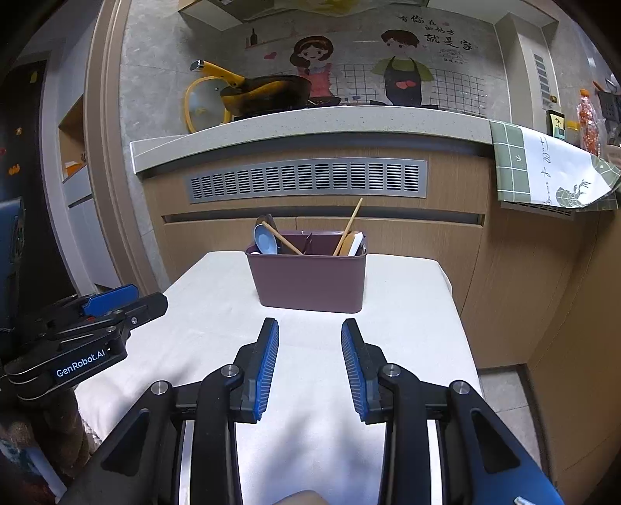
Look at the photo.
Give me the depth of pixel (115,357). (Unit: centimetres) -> 9 centimetres.
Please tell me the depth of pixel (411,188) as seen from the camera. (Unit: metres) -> 0.45 metres.
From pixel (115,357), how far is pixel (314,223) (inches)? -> 19 inches.
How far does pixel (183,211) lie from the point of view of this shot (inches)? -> 24 inches.
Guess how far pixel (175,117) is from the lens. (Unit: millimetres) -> 670 millimetres.
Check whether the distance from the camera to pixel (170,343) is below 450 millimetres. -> Yep.
